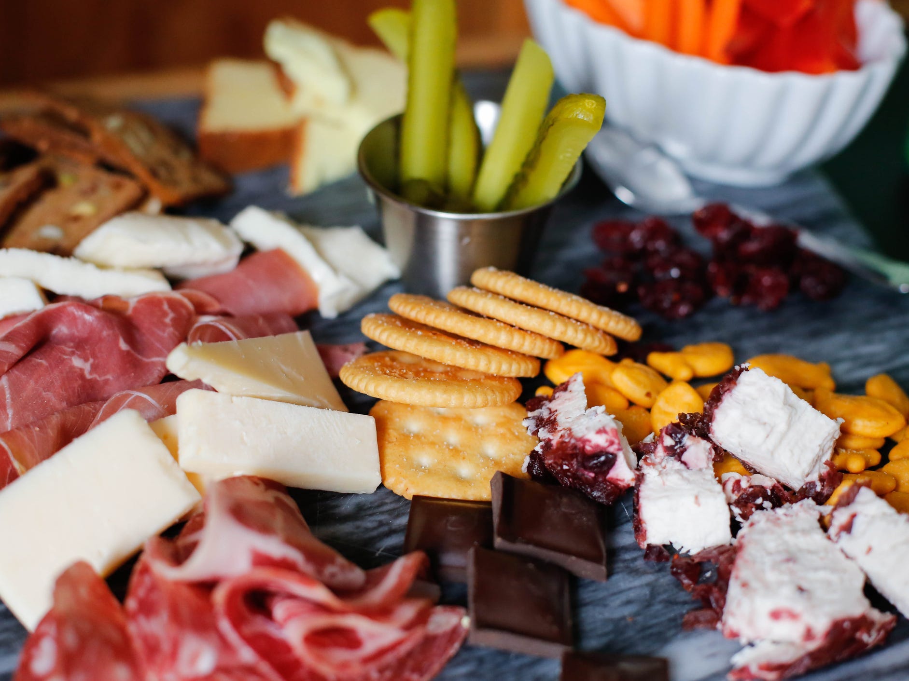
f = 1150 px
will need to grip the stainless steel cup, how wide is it 6.0cm
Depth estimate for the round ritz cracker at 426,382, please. 29.5cm
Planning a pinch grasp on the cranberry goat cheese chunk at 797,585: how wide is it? 2.8cm
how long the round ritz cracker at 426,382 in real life 4.7cm
